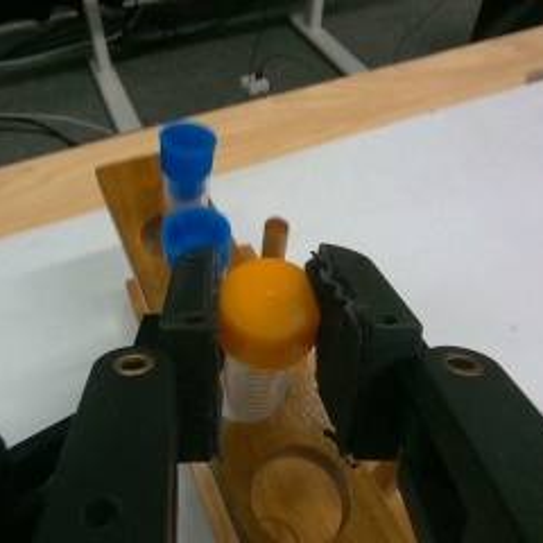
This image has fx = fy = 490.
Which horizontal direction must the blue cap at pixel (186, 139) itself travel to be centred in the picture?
right
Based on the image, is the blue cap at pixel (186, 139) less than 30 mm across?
Yes.
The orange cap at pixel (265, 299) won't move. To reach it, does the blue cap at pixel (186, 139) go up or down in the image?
down
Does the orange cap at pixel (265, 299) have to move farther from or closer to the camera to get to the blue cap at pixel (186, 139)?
farther
